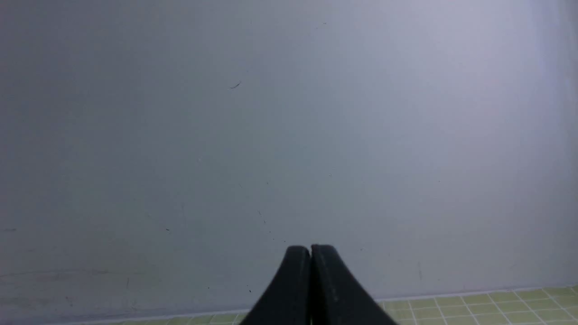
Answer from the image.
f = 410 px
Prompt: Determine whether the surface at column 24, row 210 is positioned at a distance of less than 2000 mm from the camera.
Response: yes

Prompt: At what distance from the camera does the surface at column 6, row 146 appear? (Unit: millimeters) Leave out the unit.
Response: 834

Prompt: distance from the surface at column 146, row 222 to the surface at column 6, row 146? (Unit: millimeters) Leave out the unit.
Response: 326

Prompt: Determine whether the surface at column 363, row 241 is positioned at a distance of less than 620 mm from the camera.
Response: no

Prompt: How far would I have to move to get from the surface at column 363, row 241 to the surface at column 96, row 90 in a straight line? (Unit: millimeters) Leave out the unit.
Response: 588

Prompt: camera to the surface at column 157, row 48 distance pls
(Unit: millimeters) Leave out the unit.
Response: 760

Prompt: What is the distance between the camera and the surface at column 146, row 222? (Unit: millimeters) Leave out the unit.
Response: 832

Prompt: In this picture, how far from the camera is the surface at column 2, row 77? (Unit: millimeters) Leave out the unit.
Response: 807

